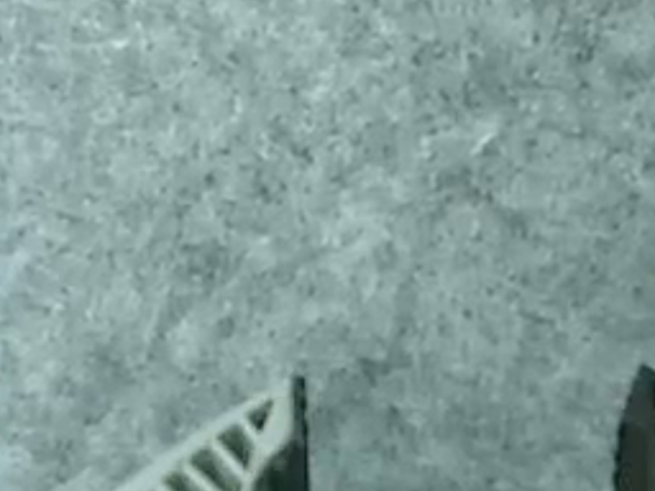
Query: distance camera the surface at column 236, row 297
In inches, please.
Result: The depth is 5.8 inches.
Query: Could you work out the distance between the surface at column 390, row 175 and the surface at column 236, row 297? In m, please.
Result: approx 0.025 meters
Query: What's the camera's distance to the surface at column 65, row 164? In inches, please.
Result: Roughly 5.7 inches.
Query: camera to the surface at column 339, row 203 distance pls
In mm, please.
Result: Roughly 149 millimeters.
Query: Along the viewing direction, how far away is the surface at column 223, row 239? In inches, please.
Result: I'd say 5.8 inches.
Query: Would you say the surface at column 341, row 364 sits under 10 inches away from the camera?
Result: yes
